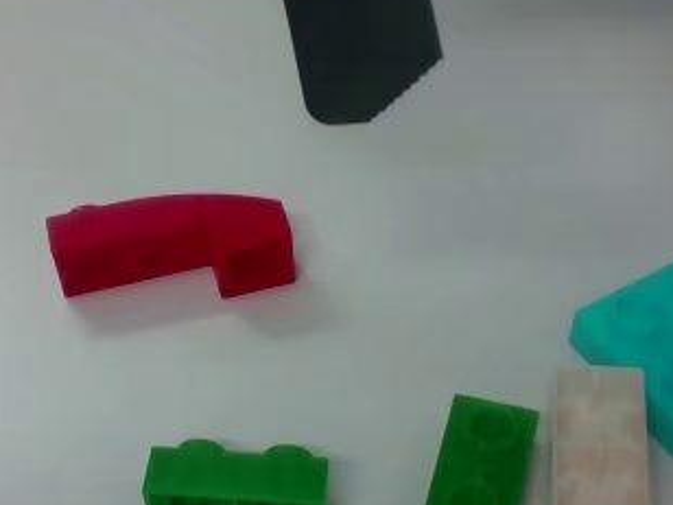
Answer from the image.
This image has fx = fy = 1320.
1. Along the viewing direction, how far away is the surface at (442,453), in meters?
0.228 m.
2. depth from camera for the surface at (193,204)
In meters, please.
0.262 m.
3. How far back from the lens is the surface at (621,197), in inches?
11.0 in.
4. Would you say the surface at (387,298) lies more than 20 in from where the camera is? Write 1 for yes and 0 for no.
0
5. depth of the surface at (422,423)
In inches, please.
9.6 in.
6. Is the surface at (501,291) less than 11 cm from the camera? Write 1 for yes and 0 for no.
0
